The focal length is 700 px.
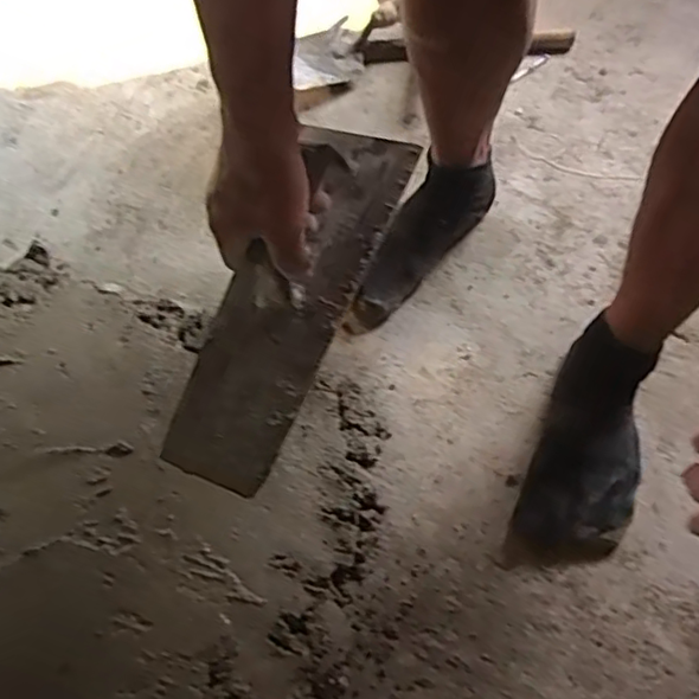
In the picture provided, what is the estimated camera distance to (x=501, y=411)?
2.290 feet

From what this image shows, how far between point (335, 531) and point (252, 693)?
143mm

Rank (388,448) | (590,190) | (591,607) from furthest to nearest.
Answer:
1. (590,190)
2. (388,448)
3. (591,607)

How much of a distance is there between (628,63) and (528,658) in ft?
2.619

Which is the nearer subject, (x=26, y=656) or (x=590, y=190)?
(x=26, y=656)

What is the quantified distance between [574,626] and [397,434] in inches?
9.02

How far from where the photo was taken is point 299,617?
577 millimetres

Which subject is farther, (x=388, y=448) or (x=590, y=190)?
(x=590, y=190)

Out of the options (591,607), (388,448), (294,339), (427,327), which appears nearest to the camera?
(294,339)

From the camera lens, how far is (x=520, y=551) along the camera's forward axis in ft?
2.044

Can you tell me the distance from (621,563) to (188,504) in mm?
386

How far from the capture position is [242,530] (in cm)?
61.4

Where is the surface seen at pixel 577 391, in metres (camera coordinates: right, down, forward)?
(0.210, 0.039, 0.648)

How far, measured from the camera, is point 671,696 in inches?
22.29

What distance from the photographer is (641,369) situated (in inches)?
25.10

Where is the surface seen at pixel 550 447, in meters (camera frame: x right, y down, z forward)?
(0.183, 0.089, 0.641)

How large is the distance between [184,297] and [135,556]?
0.961ft

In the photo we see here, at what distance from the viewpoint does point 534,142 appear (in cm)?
89.0

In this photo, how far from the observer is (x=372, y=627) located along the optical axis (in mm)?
600

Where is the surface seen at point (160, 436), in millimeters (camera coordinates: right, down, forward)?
(-178, 82, 662)

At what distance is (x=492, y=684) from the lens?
0.574 metres

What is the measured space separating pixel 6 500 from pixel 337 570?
0.310m

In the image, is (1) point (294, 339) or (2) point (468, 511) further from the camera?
(2) point (468, 511)
